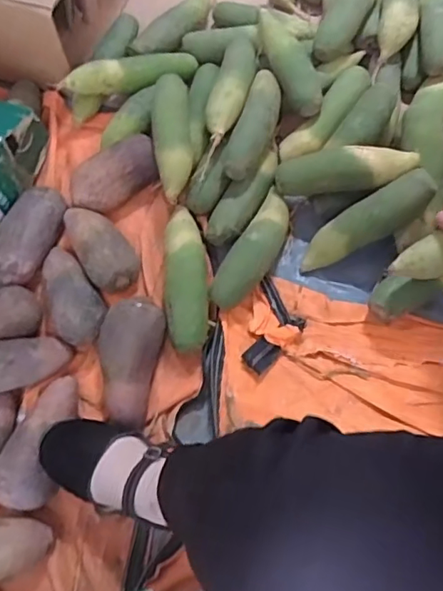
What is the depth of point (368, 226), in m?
0.726
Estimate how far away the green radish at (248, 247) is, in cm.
76.7
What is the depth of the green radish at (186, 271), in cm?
75.6
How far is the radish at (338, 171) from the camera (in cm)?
75.9
